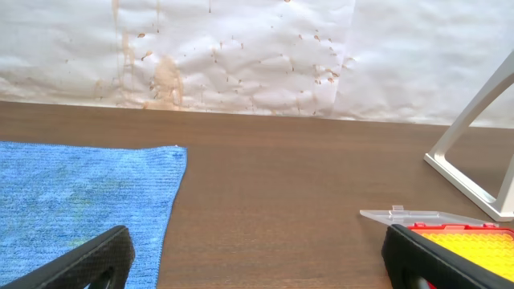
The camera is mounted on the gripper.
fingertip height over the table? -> The fingertips are 16.9 cm off the table.
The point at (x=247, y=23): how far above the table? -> The point at (x=247, y=23) is 19.7 cm above the table.
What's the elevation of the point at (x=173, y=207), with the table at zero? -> Measured up from the table, the point at (x=173, y=207) is at 0.0 cm.
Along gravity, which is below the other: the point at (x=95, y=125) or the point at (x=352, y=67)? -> Of the point at (x=95, y=125) and the point at (x=352, y=67), the point at (x=95, y=125) is lower.
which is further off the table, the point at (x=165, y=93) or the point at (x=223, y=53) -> Of the point at (x=165, y=93) and the point at (x=223, y=53), the point at (x=223, y=53) is higher.
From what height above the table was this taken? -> The camera is 24.8 cm above the table.
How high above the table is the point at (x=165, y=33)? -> Measured up from the table, the point at (x=165, y=33) is at 16.5 cm.
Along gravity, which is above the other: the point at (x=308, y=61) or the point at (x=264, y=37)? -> Of the point at (x=308, y=61) and the point at (x=264, y=37), the point at (x=264, y=37) is higher.
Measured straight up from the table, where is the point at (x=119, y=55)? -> Measured up from the table, the point at (x=119, y=55) is at 11.5 cm.
